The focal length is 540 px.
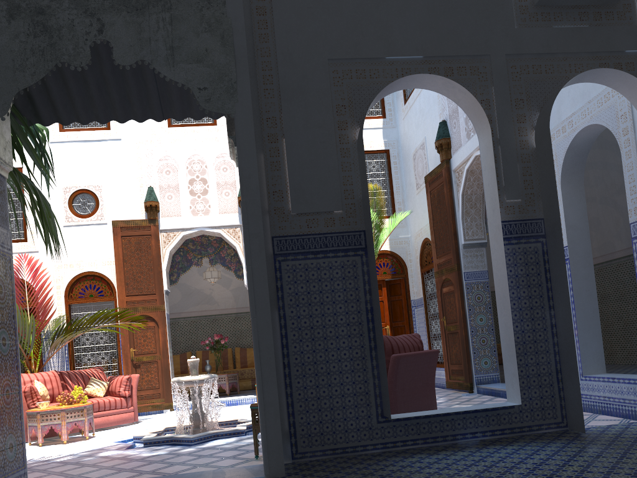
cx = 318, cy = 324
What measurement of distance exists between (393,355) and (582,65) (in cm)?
190

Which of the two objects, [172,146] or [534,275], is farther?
[172,146]

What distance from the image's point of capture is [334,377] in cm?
268

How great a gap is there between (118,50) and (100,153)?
5286 mm

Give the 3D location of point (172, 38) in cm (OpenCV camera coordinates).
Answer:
(-64, -125, 239)

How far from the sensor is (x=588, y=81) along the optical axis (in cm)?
293

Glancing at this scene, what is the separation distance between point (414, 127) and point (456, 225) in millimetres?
1877

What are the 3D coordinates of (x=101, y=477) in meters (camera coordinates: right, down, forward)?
(-1.27, 0.89, 3.18)

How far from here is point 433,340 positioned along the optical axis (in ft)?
23.0

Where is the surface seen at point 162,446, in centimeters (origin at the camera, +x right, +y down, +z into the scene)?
(-119, 93, 416)

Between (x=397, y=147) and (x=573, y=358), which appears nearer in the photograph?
(x=573, y=358)

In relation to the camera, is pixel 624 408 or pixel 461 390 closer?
pixel 624 408

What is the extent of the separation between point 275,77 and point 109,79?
3.45ft

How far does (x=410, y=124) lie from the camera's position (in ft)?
23.3

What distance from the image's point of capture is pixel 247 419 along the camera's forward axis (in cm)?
543

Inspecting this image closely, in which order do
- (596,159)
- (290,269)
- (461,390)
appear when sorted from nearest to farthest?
(290,269)
(461,390)
(596,159)

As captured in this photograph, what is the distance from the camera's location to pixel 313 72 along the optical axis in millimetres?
2755

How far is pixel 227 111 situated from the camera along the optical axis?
2410 mm

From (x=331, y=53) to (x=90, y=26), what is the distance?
1.13 metres

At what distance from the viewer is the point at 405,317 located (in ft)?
24.8

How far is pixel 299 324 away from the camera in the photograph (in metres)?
2.68

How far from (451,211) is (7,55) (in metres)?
4.45

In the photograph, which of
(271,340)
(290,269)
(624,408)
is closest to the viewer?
(271,340)
